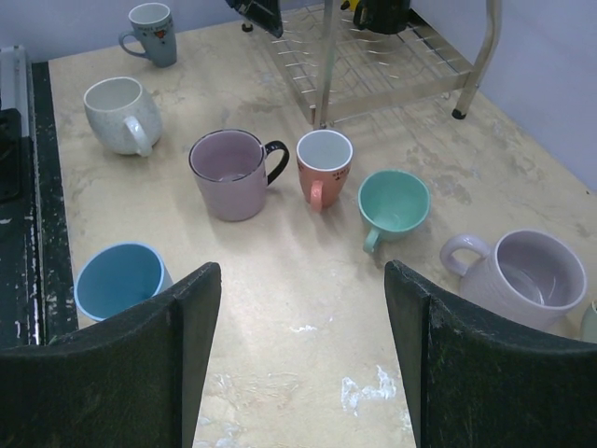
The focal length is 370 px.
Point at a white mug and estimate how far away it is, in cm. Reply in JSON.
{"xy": [121, 109], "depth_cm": 48.0}
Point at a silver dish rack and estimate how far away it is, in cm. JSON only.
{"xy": [342, 72], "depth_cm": 68.0}
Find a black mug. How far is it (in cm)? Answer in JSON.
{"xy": [378, 16], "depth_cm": 64.0}
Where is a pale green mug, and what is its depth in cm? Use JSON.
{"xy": [395, 198], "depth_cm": 47.7}
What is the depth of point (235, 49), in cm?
71.9
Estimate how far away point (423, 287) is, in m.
0.111
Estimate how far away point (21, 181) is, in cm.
51.5
